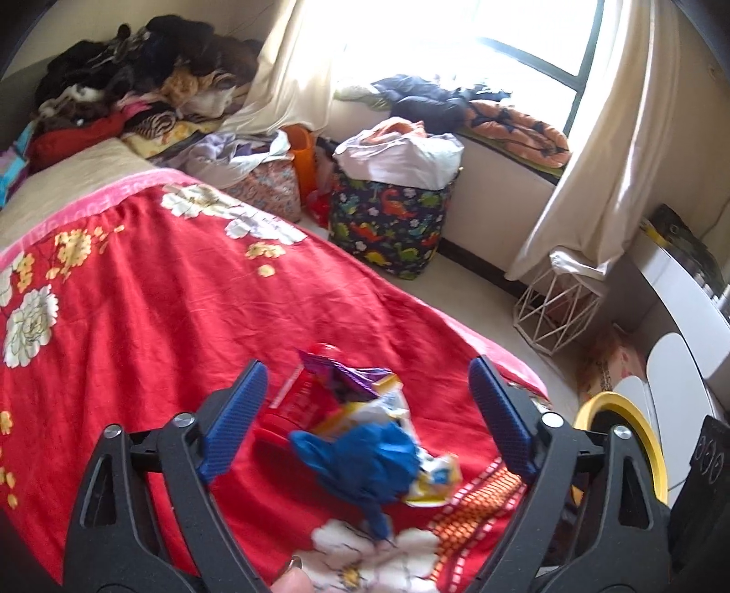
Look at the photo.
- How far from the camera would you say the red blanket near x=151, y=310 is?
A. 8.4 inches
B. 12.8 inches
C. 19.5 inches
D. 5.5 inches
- A
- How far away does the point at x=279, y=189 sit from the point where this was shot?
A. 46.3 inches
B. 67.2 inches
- A
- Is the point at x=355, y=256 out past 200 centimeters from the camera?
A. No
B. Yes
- A
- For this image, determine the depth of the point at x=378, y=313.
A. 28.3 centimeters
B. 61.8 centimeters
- A
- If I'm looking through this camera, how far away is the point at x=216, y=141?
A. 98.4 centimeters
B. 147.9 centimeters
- A
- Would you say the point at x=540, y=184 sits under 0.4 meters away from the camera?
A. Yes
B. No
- B
